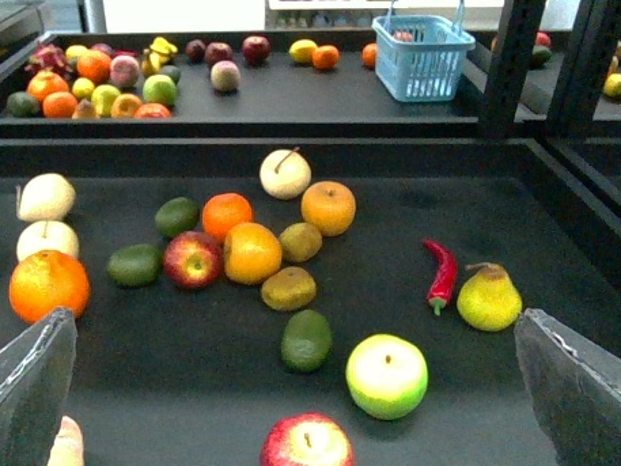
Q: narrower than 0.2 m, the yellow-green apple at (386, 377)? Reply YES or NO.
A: YES.
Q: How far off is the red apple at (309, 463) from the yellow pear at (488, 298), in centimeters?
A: It's about 33.0 cm.
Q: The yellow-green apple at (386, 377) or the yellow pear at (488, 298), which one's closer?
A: Looks like the yellow-green apple.
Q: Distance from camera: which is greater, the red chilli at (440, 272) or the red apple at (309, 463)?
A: The red chilli is the farther one.
